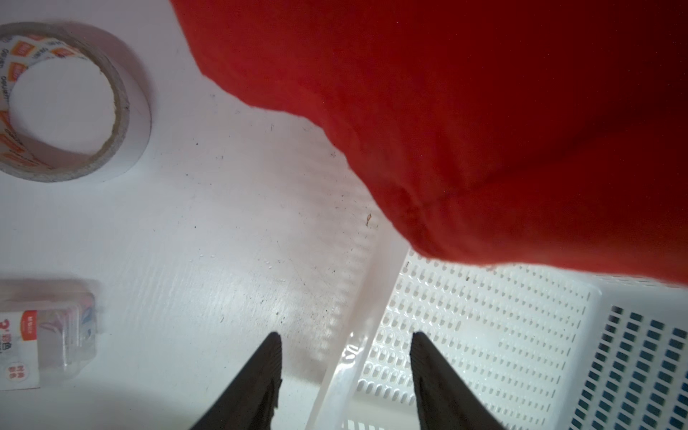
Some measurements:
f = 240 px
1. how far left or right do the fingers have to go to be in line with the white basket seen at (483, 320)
Right 14.4 centimetres
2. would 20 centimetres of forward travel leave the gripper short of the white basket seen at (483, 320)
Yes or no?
No
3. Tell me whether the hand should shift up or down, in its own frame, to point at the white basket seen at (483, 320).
Down
